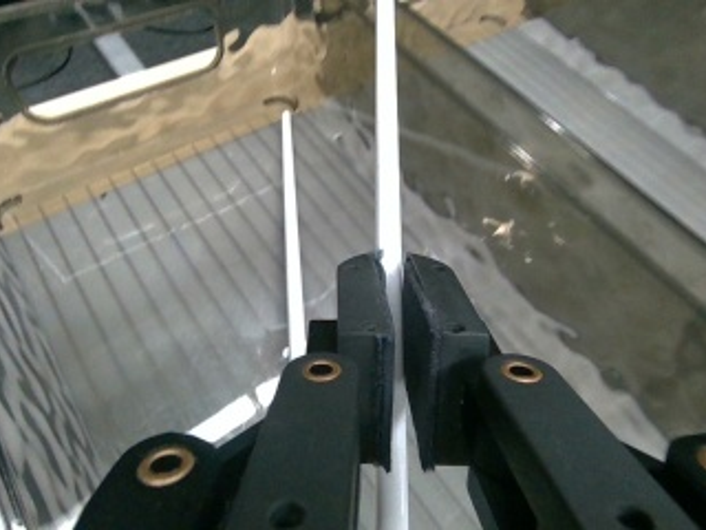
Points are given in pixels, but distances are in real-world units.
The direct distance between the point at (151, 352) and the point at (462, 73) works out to 151 mm.
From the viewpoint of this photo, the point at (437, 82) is 166 mm away.
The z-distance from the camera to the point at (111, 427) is 164 mm.
